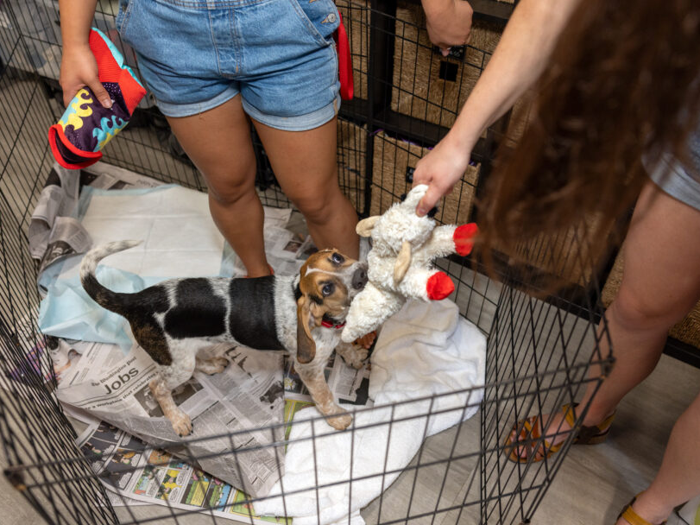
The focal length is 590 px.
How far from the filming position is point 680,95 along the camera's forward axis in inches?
26.7

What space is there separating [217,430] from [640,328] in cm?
120

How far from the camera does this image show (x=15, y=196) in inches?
101

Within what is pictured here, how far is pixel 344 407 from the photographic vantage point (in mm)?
1828

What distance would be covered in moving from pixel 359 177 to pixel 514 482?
1.22 m

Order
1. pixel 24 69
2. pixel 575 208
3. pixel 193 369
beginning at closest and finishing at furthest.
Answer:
pixel 575 208 → pixel 193 369 → pixel 24 69

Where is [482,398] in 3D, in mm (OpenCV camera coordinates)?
(405, 418, 1820)

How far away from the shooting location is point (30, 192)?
102 inches

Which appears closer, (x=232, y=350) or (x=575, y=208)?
(x=575, y=208)

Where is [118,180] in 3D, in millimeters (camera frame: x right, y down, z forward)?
(-1059, -377, 2668)

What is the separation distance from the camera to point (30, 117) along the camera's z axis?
2.91 meters

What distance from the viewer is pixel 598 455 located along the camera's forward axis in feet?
5.71

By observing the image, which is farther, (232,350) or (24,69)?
(24,69)

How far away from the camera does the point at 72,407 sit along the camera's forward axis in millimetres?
1813

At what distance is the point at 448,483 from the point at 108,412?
1.01 meters

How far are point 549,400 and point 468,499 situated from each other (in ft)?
1.26

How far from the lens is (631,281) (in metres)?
1.22

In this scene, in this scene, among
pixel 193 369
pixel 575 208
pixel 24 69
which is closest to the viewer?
pixel 575 208

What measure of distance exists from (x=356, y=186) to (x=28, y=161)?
1598 millimetres

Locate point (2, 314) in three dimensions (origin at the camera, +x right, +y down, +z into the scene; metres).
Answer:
(-1.08, 0.16, 1.80)

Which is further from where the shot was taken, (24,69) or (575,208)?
(24,69)

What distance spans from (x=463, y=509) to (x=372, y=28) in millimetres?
1459

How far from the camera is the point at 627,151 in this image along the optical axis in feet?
2.43
